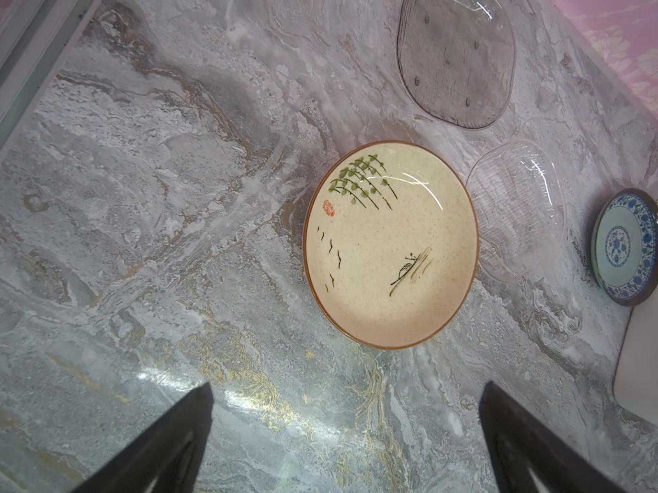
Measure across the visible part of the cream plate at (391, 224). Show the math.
True size ≈ 17.6 cm
Edges: (381, 347), (401, 142)
Size in the image = sqrt((401 - 381)^2 + (347 - 142)^2) = 206 px
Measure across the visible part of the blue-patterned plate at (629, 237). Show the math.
True size ≈ 15.1 cm
Edges: (628, 189), (628, 305)
Size in the image = 305 - 189 = 116 px
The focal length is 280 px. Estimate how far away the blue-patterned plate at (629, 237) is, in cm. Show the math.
Distance from the camera = focal length * true size / size in the image = 280 * 15.1 / 116 = 36.4 cm
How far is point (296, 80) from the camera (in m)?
0.254
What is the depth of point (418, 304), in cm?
28.7
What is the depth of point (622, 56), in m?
0.389
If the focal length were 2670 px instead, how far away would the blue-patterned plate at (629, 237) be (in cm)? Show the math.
Distance from the camera = focal length * true size / size in the image = 2670 * 15.1 / 116 = 347.6 cm
